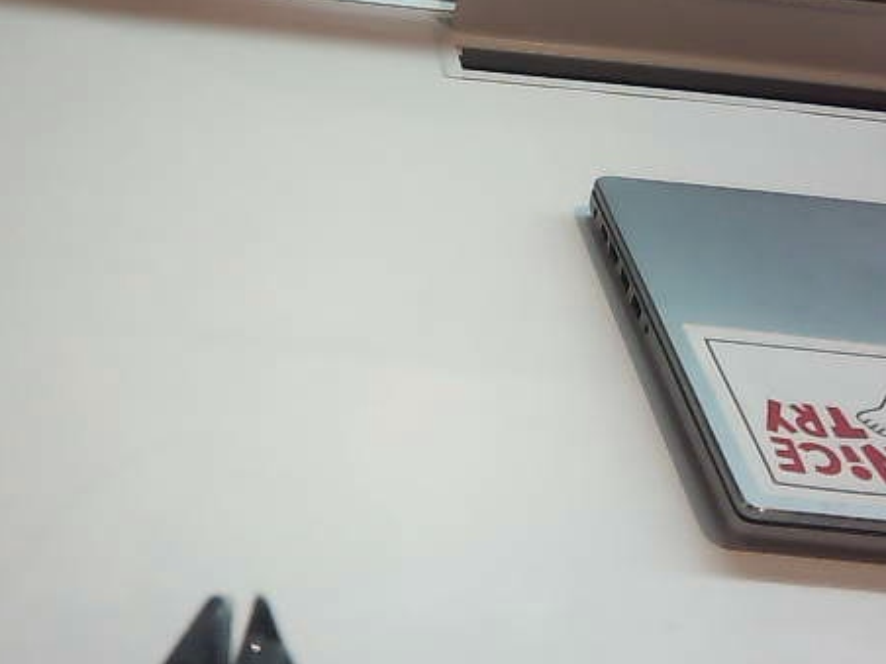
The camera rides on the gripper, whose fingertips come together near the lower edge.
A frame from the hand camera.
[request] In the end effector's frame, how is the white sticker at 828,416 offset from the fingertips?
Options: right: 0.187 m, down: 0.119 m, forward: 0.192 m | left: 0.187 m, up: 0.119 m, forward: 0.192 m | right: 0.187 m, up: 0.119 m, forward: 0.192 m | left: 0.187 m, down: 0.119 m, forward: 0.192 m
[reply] right: 0.187 m, down: 0.119 m, forward: 0.192 m
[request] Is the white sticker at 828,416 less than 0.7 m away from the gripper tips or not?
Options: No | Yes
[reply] Yes
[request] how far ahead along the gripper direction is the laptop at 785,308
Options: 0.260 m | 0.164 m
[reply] 0.260 m
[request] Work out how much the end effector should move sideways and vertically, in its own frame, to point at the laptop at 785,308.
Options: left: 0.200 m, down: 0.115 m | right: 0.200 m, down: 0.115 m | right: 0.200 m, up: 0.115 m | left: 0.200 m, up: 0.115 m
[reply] right: 0.200 m, down: 0.115 m
